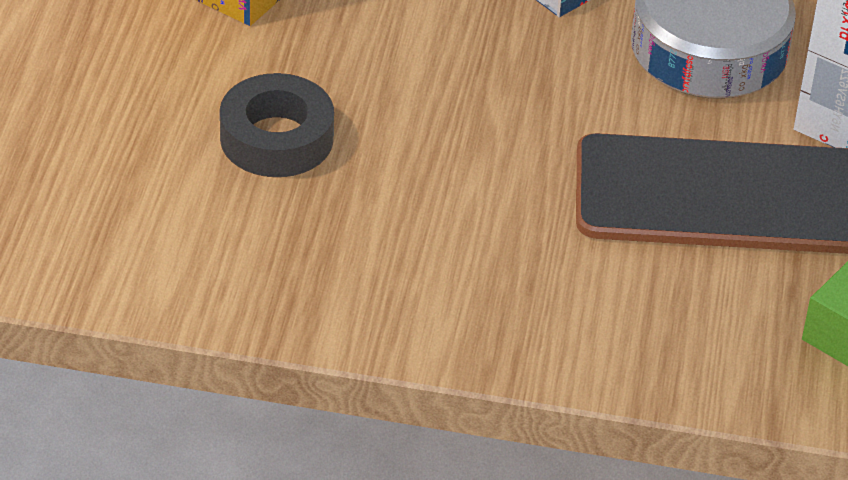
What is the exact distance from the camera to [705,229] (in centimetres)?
135.6

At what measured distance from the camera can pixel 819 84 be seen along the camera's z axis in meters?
1.394

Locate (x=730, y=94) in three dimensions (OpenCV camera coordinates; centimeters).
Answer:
(16.1, -7.7, 143.2)

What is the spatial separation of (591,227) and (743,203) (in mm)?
80

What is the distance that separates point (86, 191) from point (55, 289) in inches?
2.74

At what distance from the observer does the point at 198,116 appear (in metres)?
1.412

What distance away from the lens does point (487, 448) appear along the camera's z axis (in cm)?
240.7

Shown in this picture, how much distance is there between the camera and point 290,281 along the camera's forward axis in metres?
1.330

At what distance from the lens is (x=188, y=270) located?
133.2 cm

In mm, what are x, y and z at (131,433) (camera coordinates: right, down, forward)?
(-258, 171, 2402)

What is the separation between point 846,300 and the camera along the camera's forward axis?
4.243 ft

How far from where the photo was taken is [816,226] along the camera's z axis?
4.464ft

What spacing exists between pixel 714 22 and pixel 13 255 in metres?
0.386

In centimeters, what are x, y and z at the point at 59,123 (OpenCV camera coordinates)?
(-18.8, -6.0, 140.4)

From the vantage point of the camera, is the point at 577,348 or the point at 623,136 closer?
the point at 577,348

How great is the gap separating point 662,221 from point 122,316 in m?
0.273

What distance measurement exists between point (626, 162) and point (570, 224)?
4.9 centimetres

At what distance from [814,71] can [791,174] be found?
0.054 meters

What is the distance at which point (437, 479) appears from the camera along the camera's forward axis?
2379 mm

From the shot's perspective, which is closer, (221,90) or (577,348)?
(577,348)
